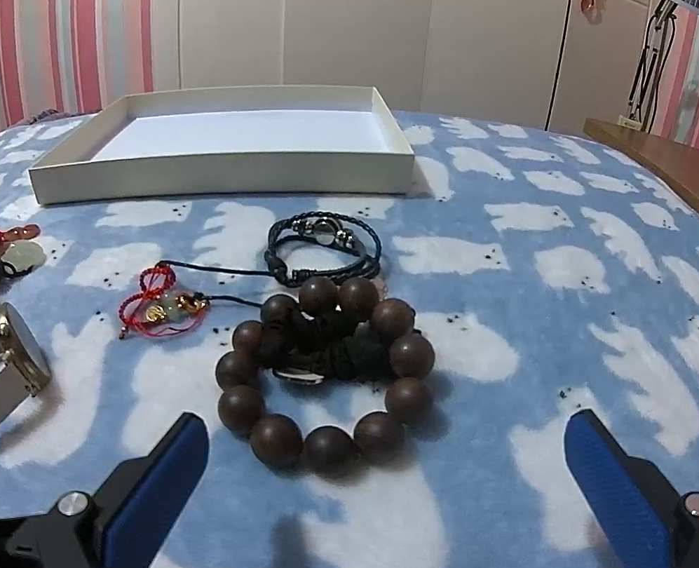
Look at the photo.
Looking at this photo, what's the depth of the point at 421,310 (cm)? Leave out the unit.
22.7
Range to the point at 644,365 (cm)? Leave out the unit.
19.4
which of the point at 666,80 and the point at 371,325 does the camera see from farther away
point at 666,80
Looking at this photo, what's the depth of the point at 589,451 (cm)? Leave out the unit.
8.9
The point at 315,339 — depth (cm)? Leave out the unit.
19.2
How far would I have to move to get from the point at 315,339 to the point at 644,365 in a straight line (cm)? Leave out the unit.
17.8
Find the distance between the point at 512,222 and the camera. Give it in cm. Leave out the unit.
31.3
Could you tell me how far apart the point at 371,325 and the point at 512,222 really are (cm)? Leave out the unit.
18.2
